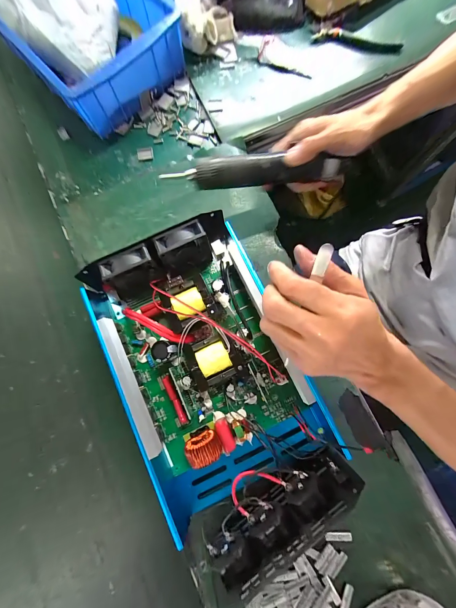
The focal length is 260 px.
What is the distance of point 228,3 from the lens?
437 mm

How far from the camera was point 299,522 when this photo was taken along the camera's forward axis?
0.872ft

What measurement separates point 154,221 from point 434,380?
0.39 m

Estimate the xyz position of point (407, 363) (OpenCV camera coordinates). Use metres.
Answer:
(0.160, 0.053, 0.227)

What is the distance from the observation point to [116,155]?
40.9 cm

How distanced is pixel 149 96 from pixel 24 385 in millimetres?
483

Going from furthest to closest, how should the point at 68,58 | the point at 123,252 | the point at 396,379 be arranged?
1. the point at 68,58
2. the point at 123,252
3. the point at 396,379

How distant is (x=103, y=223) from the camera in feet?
1.27

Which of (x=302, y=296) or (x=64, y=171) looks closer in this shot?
(x=302, y=296)

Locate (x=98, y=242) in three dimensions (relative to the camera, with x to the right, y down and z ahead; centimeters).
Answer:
(-19.4, -9.2, 38.2)

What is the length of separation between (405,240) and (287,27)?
0.40 m

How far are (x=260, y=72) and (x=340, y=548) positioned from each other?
0.68 m

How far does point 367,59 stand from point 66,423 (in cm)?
71.4

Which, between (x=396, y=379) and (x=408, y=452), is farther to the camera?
(x=408, y=452)

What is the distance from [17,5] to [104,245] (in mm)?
317

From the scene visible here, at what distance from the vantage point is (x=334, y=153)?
30.2cm

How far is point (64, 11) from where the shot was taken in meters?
0.35

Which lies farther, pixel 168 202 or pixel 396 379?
pixel 168 202

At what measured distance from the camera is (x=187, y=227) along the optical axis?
11.64 inches

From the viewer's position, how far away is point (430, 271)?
35.8 cm

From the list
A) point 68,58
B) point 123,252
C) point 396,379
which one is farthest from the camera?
point 68,58

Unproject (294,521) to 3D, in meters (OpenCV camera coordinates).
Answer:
(0.069, 0.227, 0.265)

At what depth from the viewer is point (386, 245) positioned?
0.44m
